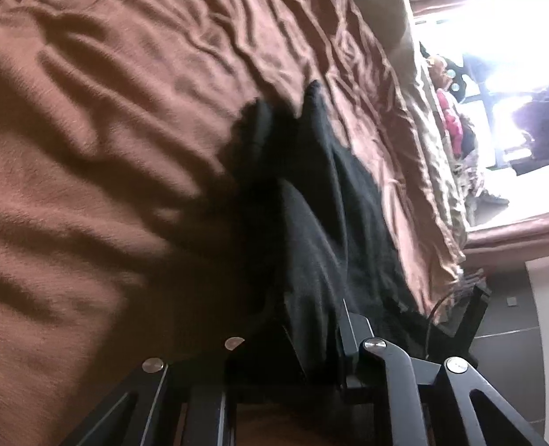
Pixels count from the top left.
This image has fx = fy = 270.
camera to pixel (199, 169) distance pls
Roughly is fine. 18 centimeters.
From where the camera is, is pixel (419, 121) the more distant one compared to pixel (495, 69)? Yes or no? No.
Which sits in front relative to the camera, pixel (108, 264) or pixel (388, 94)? Pixel (108, 264).
